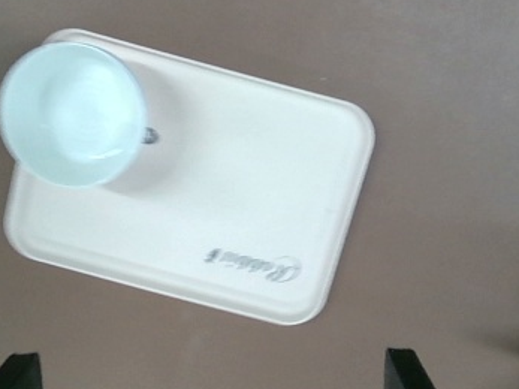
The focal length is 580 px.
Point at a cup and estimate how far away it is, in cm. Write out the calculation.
Location: (71, 105)
Opposite edges: (71, 42), (71, 186)
Span in pixels = 186 − 42 = 144 px
Actual span ≈ 12.1 cm
Distance = focal length × actual span ÷ span in pixels = 580 × 12.1 ÷ 144 = 48.7 cm
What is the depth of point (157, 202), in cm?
53.9
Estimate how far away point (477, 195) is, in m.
0.534
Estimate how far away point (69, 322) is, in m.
0.564
